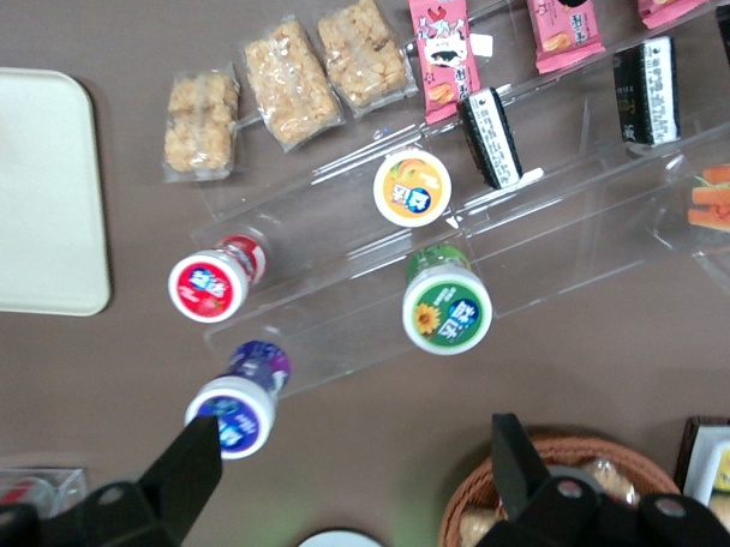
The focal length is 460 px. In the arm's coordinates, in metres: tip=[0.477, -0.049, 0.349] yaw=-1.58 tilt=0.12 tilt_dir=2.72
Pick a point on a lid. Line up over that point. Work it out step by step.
Lid: pixel (412, 184)
Where the gripper would land: (398, 229)
Error right in the picture ≈ 0.017 m
Error up in the picture ≈ 0.063 m
Picture right, in the arm's axes = (cos(yaw), sin(yaw)) = (cos(-1.58), sin(-1.58)) = (-0.009, -1.000)
Picture up, in the arm's axes = (-sin(yaw), cos(yaw)) = (1.000, -0.009)
Move = error right × picture right + error up × picture up = 0.017 × (-0.009, -1.000) + 0.063 × (1.000, -0.009) = (0.063, -0.018) m
Target = tip + move = (0.477, -0.049) + (0.063, -0.018) = (0.540, -0.067) m
Length of the move = √(0.063² + (-0.018)²) = 0.066 m
Already lined up (within 0.02 m)? 0.066 ≥ 0.02, so no
